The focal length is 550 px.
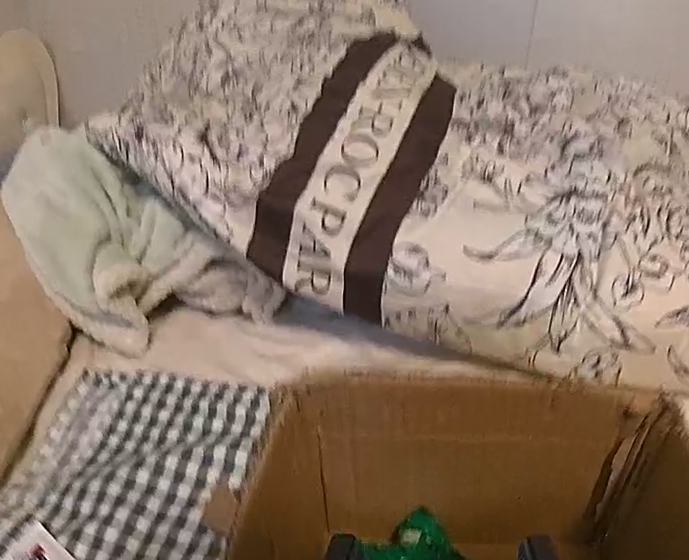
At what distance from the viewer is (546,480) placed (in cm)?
31.3

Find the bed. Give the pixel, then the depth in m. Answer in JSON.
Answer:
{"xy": [296, 347], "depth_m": 0.588}

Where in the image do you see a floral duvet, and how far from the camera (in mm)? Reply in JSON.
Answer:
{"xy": [640, 263], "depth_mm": 483}

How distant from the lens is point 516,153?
518mm

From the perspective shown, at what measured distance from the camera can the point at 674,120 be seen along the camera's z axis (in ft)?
2.148

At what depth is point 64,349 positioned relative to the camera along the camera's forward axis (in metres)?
0.548

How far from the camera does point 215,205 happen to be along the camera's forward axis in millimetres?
523

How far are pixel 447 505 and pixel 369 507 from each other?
0.052 meters

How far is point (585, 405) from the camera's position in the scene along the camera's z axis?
284 mm

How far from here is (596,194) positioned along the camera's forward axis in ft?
1.677

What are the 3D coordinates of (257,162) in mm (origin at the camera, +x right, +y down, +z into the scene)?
(-84, -113, 516)

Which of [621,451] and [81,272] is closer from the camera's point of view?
[621,451]

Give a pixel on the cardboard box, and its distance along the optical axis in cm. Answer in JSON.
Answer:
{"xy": [459, 459], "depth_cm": 31.5}

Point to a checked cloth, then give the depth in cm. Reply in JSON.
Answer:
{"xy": [135, 451], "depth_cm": 44.4}

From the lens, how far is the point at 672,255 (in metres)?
0.484

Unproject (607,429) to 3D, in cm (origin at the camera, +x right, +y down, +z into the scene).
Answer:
(15.2, 8.3, 28.8)

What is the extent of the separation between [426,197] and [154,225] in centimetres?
29.6

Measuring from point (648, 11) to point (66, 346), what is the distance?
1.202 meters

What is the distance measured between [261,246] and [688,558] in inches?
16.69

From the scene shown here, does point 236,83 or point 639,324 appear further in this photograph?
point 236,83

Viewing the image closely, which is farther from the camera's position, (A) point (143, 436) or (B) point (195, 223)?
(B) point (195, 223)

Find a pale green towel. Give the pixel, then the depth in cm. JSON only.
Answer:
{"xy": [101, 243], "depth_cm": 56.6}
